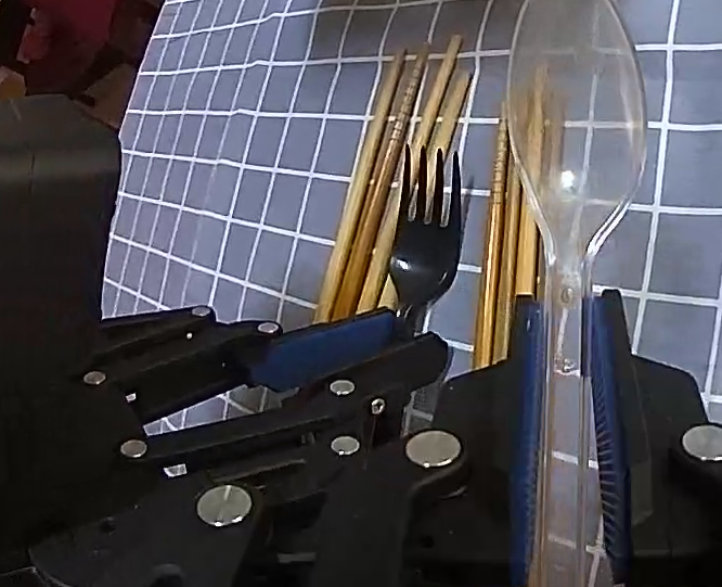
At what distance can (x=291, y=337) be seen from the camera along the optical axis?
0.225 metres

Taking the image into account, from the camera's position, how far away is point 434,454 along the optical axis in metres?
0.083

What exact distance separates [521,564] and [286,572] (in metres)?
0.028

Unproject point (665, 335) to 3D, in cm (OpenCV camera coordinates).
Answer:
(8.8, 1.5, 18.2)

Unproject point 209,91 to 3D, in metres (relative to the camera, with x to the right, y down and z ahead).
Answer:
(-0.091, -0.110, 0.367)

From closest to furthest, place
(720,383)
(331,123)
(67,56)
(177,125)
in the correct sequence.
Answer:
1. (720,383)
2. (331,123)
3. (177,125)
4. (67,56)

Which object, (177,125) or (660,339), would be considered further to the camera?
(177,125)

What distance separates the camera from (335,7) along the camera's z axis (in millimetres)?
306

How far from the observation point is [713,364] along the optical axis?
17.1 cm

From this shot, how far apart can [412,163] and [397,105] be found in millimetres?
30

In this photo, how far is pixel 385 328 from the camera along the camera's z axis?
23.8 centimetres

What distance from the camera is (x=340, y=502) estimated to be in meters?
0.076

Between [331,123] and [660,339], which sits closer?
[660,339]

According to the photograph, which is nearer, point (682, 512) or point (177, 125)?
point (682, 512)

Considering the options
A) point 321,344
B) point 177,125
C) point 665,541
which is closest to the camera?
point 665,541

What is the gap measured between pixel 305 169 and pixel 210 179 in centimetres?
7.5

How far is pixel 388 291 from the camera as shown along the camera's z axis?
0.825 feet

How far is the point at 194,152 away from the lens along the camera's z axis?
0.363 metres

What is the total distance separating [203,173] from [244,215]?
0.050 meters

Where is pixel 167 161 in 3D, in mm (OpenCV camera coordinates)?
(-118, -72, 383)

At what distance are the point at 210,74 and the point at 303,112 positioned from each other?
0.098 m

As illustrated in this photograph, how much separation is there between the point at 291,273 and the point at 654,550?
0.238 meters

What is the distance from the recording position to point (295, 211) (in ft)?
0.976
